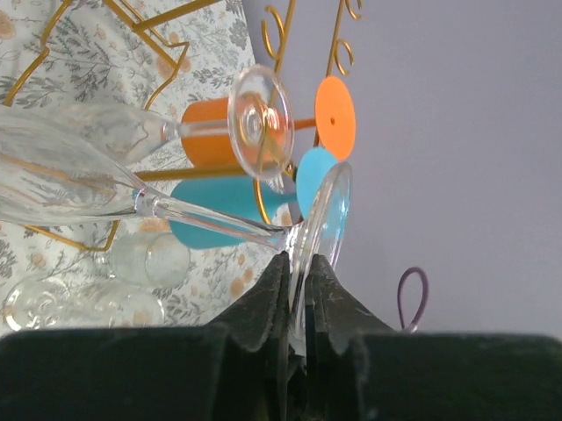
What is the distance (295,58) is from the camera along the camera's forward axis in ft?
2.572

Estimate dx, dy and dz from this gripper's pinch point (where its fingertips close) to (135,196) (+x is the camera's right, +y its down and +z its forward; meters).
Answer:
(-0.070, -0.026, 0.015)

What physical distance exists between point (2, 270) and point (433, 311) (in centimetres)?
76.9

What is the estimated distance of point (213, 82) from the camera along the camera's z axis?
0.698 metres

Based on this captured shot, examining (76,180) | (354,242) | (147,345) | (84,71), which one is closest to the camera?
(147,345)

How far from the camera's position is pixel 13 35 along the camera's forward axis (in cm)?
44.0

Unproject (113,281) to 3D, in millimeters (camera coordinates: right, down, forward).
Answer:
(-222, 95, 518)

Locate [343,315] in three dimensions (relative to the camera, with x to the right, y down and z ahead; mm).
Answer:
(14, 23, 82)

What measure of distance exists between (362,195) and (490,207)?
0.255m

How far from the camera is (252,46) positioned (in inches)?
31.66

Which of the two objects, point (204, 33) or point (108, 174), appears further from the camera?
point (204, 33)

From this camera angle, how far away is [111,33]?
0.537 metres

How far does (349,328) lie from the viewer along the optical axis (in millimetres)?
74

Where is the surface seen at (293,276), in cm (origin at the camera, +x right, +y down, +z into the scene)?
(0.4, 2.0, 11.4)

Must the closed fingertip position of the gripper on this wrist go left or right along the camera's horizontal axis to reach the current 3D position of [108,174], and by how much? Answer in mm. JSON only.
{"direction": "left", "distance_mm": 82}

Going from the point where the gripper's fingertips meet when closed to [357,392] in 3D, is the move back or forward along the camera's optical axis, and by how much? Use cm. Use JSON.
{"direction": "back", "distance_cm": 11.9}

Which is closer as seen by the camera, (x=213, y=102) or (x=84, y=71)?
(x=213, y=102)

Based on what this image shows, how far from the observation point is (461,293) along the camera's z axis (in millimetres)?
766

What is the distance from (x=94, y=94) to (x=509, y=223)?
708 millimetres

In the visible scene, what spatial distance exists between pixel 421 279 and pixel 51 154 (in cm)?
77.4

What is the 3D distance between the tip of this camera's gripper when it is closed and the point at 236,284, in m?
0.601

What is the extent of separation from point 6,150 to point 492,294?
2.650 ft

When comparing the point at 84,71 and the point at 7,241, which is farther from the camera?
the point at 84,71

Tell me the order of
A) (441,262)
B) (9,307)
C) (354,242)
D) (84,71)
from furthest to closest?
(354,242) > (441,262) > (84,71) > (9,307)

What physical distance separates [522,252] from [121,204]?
2.398 feet

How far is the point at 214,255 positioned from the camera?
2.248 ft

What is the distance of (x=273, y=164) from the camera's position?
0.814ft
